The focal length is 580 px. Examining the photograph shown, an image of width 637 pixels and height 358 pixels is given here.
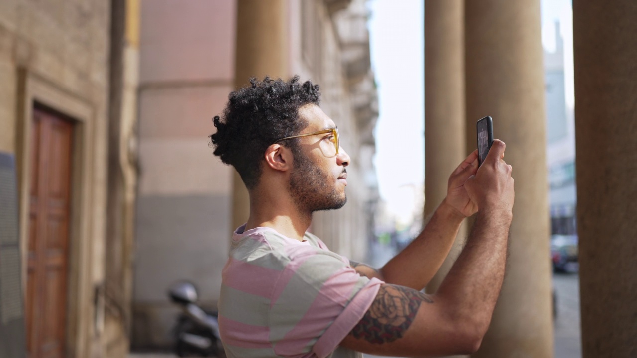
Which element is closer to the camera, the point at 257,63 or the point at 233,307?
the point at 233,307

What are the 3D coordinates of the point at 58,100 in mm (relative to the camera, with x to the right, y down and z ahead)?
(-3087, -932, 6938)

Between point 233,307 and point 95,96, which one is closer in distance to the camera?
point 233,307

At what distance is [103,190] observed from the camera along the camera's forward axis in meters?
8.25

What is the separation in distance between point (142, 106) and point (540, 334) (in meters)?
10.4

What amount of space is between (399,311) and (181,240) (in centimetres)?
1062

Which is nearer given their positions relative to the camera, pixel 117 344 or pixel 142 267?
pixel 117 344

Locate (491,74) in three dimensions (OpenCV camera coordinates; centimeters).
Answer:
(109, -65, 366)

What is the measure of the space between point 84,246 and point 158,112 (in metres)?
5.17

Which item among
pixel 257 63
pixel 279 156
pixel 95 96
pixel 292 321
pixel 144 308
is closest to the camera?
pixel 292 321

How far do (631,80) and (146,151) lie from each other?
11.2 metres

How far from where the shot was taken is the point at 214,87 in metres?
12.1

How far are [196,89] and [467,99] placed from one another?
29.7 ft

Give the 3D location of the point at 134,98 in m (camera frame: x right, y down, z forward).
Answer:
(-3.83, -1.69, 12.16)

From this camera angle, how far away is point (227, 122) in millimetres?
2215

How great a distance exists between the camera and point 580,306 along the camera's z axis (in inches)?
88.4

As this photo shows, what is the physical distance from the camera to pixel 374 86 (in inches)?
1332

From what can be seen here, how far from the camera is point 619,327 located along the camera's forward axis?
1.93 m

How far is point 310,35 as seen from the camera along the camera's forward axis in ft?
50.1

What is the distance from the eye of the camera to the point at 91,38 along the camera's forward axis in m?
7.90

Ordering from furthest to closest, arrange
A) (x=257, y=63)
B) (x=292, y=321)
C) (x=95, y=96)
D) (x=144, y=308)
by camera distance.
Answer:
(x=144, y=308) → (x=95, y=96) → (x=257, y=63) → (x=292, y=321)

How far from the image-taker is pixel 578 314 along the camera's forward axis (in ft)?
47.3

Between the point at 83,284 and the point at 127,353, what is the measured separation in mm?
2350
